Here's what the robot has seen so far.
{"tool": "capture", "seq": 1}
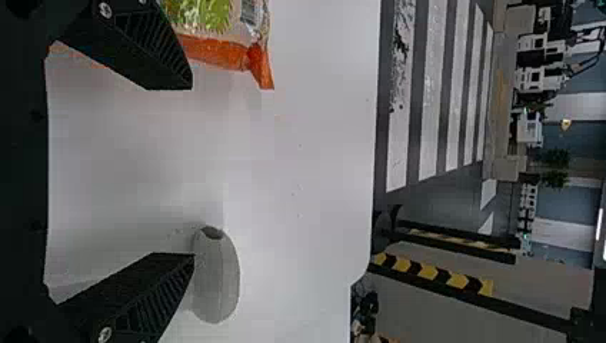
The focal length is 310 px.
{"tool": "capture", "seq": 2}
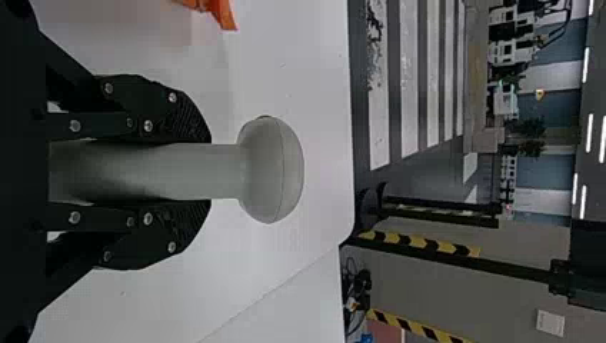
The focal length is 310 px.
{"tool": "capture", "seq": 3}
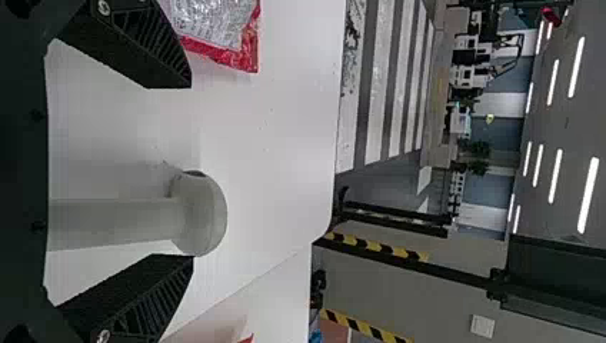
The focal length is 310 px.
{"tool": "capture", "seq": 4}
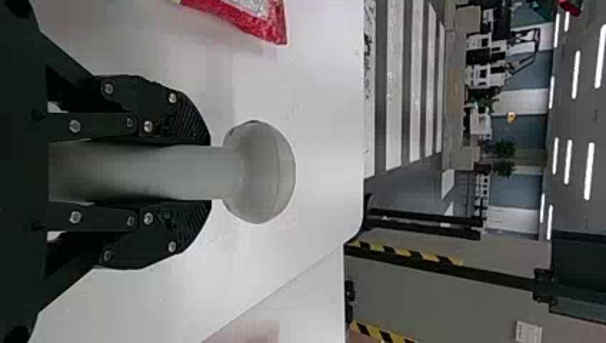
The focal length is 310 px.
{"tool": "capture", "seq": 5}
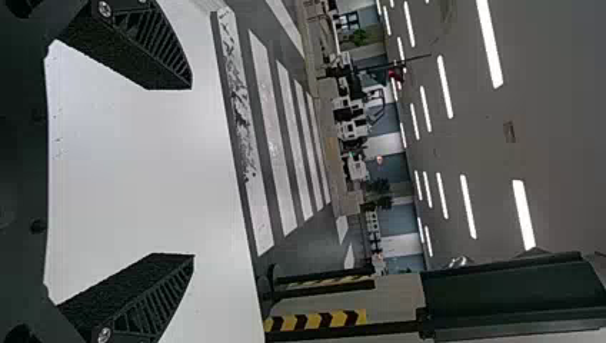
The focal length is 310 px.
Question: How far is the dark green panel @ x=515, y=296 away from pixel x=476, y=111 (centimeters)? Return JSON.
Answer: {"value_cm": 406.5}

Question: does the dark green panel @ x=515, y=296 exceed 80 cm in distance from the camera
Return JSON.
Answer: {"value": true}

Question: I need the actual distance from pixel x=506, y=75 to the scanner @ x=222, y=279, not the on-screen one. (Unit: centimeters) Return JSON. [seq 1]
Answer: {"value_cm": 727.8}

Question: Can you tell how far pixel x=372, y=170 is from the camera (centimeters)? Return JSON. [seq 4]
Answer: {"value_cm": 278.8}

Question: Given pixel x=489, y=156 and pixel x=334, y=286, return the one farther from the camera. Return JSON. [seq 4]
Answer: {"value": "pixel x=489, y=156"}

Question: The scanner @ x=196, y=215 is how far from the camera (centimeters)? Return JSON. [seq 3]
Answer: {"value_cm": 24.2}

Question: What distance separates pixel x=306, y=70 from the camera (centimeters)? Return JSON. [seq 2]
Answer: {"value_cm": 44.9}

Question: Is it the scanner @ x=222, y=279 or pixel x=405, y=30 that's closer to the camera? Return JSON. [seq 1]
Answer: {"value": "scanner @ x=222, y=279"}

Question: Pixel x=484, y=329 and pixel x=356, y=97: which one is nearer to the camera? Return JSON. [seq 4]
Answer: {"value": "pixel x=356, y=97"}

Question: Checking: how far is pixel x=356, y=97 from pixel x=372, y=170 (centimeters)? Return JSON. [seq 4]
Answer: {"value_cm": 230.7}

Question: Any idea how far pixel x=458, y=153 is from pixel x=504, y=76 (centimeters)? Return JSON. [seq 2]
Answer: {"value_cm": 476.5}

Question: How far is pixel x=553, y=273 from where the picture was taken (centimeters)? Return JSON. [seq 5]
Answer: {"value_cm": 138.1}

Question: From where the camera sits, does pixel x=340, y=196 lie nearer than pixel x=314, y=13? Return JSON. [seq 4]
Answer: {"value": false}

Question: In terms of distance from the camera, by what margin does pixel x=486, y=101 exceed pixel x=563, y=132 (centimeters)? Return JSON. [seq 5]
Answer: {"value_cm": 158.6}

